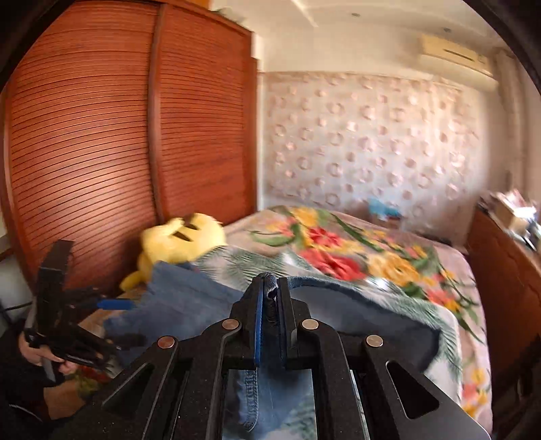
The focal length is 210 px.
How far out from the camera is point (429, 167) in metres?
1.566

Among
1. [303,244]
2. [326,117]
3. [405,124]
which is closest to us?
[303,244]

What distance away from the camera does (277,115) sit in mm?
2165

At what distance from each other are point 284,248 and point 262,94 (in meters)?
1.972

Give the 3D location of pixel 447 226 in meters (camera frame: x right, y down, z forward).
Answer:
(1.809, -0.109, 1.619)

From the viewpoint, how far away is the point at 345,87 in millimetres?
1687

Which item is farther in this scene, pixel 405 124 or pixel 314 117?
pixel 314 117

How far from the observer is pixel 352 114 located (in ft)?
5.805

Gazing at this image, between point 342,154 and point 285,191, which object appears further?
point 285,191

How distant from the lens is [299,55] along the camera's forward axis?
5.792 feet

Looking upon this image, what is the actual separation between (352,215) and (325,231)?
0.904m

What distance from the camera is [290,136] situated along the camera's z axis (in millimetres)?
2185

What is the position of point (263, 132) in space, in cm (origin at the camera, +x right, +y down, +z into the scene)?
(-2.9, -121.4, 232.6)

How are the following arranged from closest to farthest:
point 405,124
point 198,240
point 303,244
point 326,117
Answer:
point 198,240 < point 303,244 < point 405,124 < point 326,117

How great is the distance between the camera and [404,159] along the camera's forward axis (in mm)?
1690

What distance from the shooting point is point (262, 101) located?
85.83 inches

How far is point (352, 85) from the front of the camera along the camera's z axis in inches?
64.68

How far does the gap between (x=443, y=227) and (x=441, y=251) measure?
0.666 m

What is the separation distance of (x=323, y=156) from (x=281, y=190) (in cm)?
64.1

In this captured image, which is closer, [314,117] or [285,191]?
[314,117]

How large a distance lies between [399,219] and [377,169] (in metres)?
0.542

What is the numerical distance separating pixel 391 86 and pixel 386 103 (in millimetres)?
205

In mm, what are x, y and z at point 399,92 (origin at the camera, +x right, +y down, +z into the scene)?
(1265, -1367, 1436)
